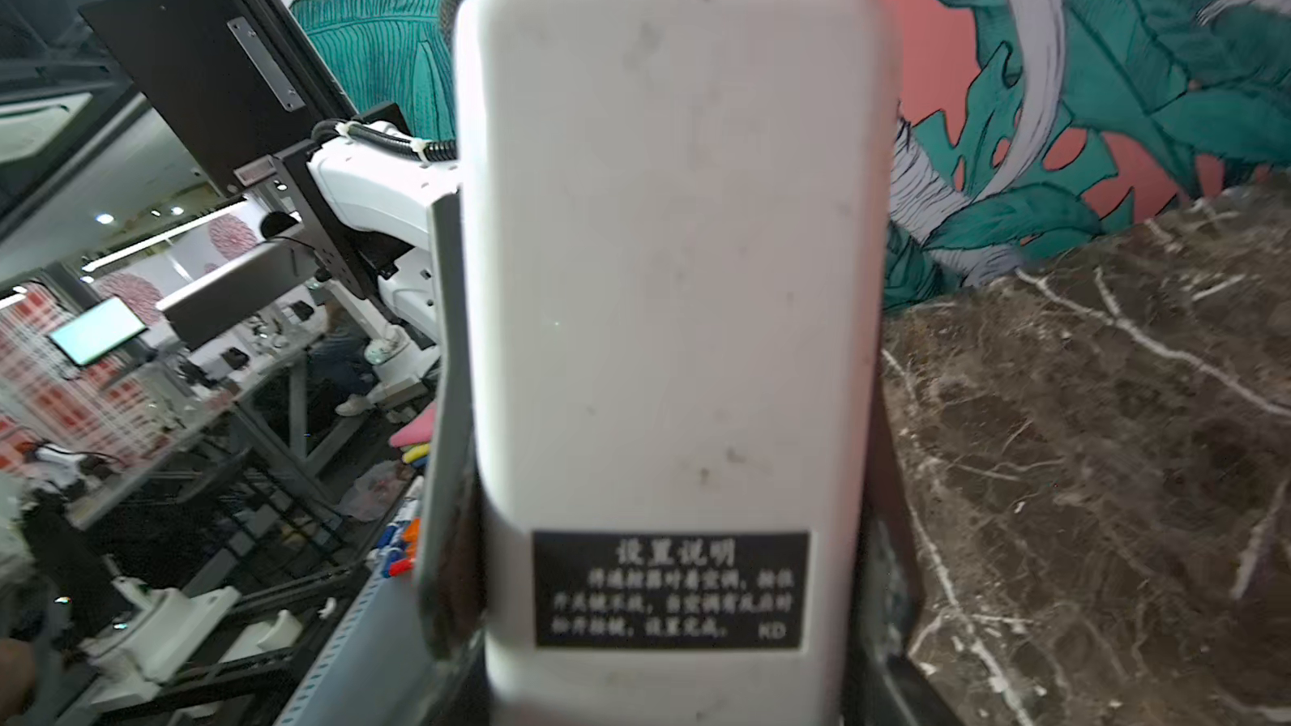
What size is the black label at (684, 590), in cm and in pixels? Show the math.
True size ≈ 3.6 cm
Opposite edges: (535, 590), (805, 590)
Size in the image = 805 - 535 = 270 px
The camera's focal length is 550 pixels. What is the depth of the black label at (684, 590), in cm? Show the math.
Depth = focal length * true size / size in the image = 550 * 3.6 / 270 = 7.3 cm
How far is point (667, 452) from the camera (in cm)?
6.9
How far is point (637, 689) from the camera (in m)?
0.077
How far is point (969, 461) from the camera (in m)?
0.429
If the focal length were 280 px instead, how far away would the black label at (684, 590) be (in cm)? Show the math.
Depth = focal length * true size / size in the image = 280 * 3.6 / 270 = 3.7 cm
